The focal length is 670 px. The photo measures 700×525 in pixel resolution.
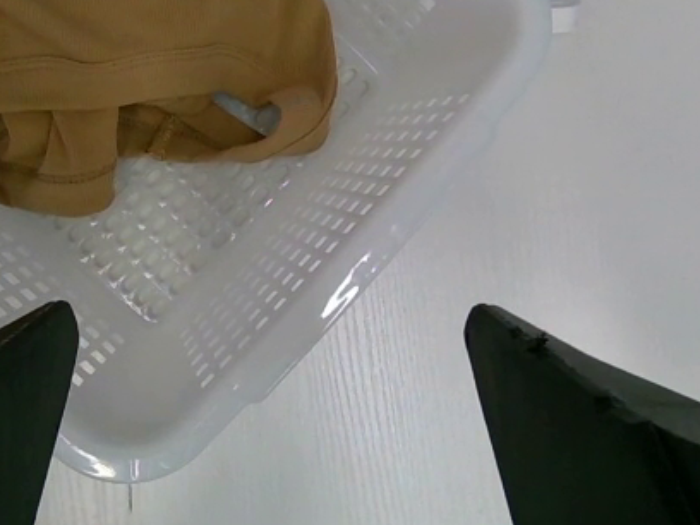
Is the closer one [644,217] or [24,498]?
[24,498]

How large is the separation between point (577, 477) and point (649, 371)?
321mm

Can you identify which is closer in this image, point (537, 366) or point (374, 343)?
point (537, 366)

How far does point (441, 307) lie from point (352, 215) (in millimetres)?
117

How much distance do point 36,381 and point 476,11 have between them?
23.7cm

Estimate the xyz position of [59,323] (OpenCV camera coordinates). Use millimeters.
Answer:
(-58, 12, 130)

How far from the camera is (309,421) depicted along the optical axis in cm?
35.6

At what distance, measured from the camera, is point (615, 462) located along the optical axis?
91mm

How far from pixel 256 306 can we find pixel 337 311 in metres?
0.040

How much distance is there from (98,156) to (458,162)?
159mm

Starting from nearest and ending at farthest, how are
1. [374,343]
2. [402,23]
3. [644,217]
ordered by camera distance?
1. [402,23]
2. [374,343]
3. [644,217]

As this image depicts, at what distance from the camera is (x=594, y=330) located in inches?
15.20

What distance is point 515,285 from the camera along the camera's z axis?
377 mm

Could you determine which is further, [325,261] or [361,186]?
[361,186]

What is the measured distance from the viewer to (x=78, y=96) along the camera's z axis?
10.98 inches

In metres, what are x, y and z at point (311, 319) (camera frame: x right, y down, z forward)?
(-0.015, 0.021, 0.252)

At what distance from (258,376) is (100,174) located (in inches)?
4.95

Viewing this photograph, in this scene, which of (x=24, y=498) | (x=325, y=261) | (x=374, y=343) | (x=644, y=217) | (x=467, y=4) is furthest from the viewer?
(x=644, y=217)

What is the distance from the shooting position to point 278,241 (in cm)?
31.2

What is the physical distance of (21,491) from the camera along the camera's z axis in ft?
0.370

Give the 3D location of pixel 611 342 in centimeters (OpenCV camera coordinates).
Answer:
(14.4, 4.4, 38.8)

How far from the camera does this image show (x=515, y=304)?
14.86 inches

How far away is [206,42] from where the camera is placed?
295 mm
